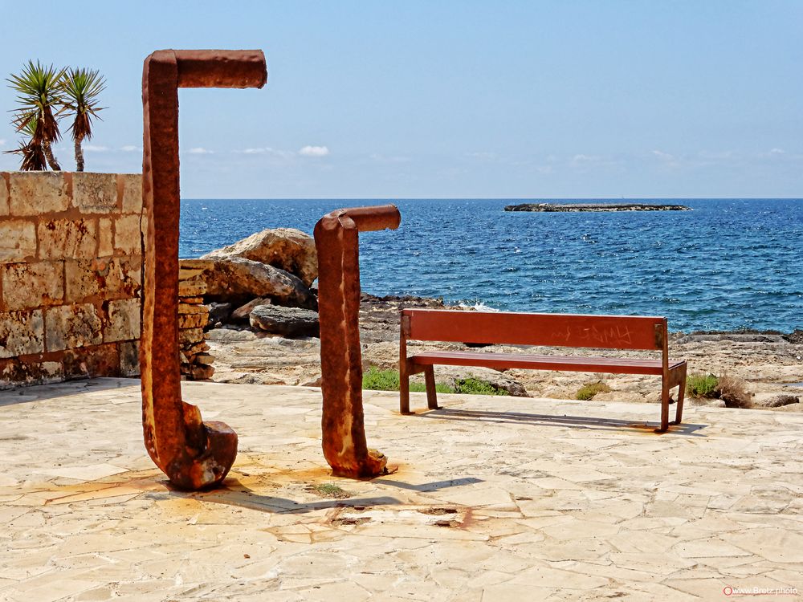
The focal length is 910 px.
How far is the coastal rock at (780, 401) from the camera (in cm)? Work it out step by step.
Opposite edges: (762, 405), (799, 397)
Real span ≈ 38.9 cm
Apparent span = √((799 − 762)² + (405 − 397)²) = 38 px
Distance = focal length × real span ÷ apparent span = 910 × 38.9 ÷ 38 = 931.6 cm
